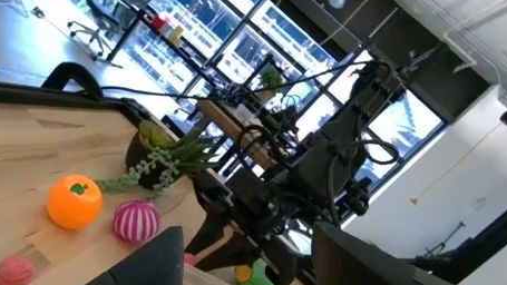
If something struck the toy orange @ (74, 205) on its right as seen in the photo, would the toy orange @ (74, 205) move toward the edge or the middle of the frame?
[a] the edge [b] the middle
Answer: a
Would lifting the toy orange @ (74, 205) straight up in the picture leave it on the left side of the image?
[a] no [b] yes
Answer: b
